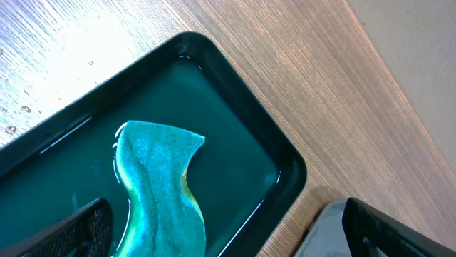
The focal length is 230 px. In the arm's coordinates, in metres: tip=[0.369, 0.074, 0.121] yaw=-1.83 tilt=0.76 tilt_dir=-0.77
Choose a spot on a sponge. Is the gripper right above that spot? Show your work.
Sponge: pixel (157, 147)
Where the gripper would land: (176, 192)
Offset right in the image: about -0.017 m
Offset up in the image: about 0.035 m
Image right, in the arm's axes = (cos(yaw), sin(yaw)) = (cos(-1.83), sin(-1.83)) = (-0.256, -0.967)
Image up, in the arm's axes = (-sin(yaw), cos(yaw)) = (0.967, -0.256)
Move = offset right * image right + offset up * image up = -0.017 * (-0.256, -0.967) + 0.035 * (0.967, -0.256) = (0.038, 0.007) m
Goal = tip + move = (0.369, 0.074) + (0.038, 0.007) = (0.407, 0.081) m
Length of the move = sqrt(0.038^2 + 0.007^2) = 0.039 m
Lined up (within 0.02 m)? 0.039 >= 0.02, so no
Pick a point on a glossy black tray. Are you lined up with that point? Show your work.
Glossy black tray: pixel (181, 89)
Where the gripper would land: (176, 192)
Offset right in the image: about 0.007 m
Offset up in the image: about 0.097 m
Image right, in the arm's axes = (cos(yaw), sin(yaw)) = (cos(-1.83), sin(-1.83)) = (-0.256, -0.967)
Image up, in the arm's axes = (-sin(yaw), cos(yaw)) = (0.967, -0.256)
Move = offset right * image right + offset up * image up = 0.007 * (-0.256, -0.967) + 0.097 * (0.967, -0.256) = (0.092, -0.032) m
Goal = tip + move = (0.369, 0.074) + (0.092, -0.032) = (0.461, 0.042) m
Length of the move = sqrt(0.092^2 + (-0.032)^2) = 0.097 m
Lined up (within 0.02 m)? 0.097 >= 0.02, so no
